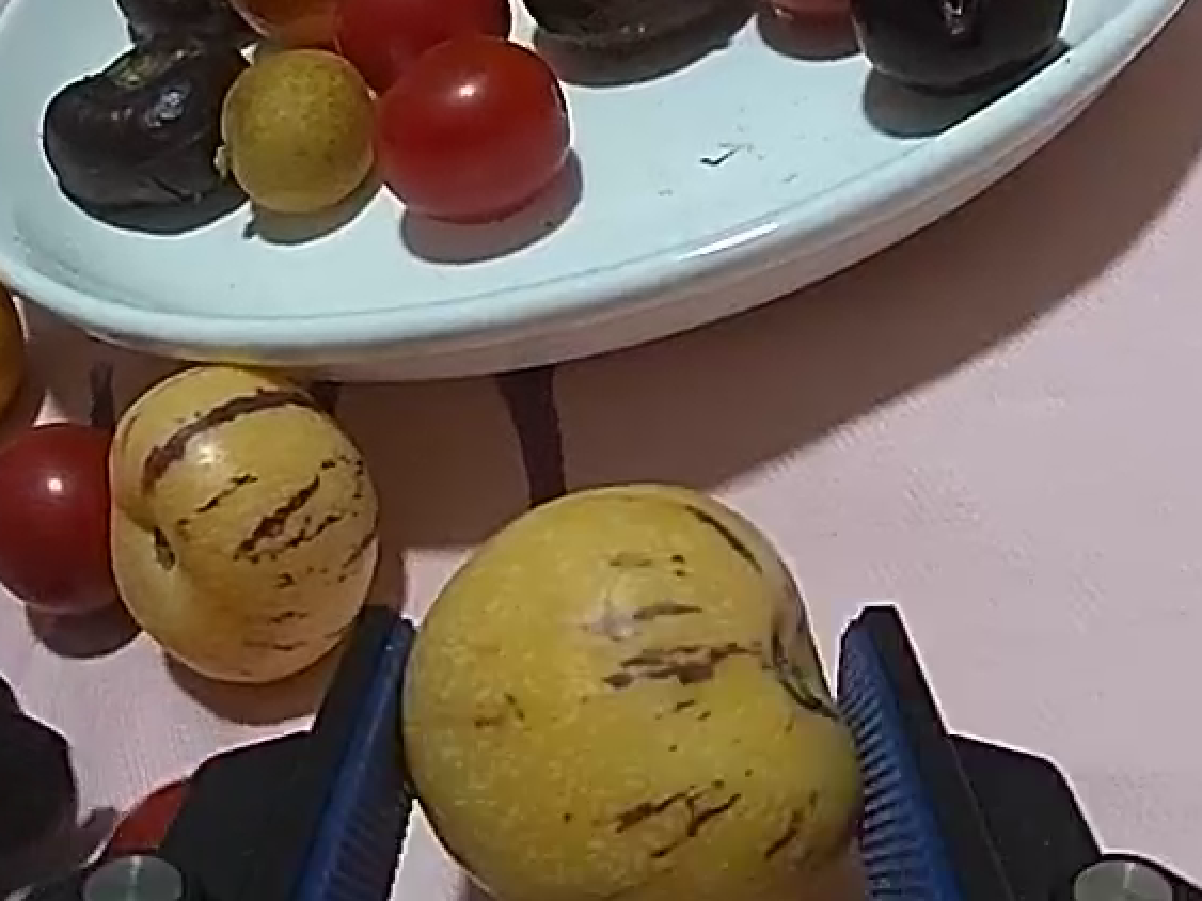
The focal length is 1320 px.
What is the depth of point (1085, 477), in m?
0.155
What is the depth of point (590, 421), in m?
0.184
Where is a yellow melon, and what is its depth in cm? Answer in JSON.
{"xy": [628, 716], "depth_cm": 9.6}
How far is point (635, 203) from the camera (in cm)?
20.3
